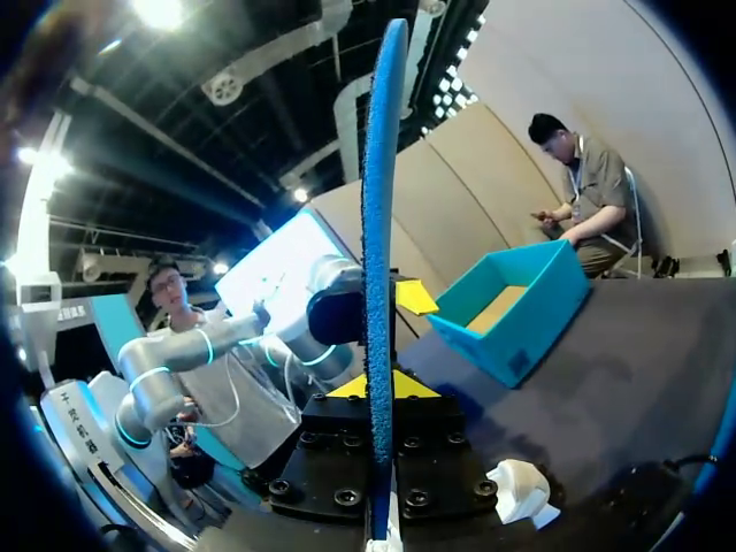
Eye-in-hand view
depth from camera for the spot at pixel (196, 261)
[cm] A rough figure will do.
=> 506
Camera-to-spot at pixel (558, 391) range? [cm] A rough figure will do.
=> 29
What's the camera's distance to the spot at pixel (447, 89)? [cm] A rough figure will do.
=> 374
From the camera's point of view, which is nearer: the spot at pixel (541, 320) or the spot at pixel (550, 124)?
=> spot at pixel (541, 320)
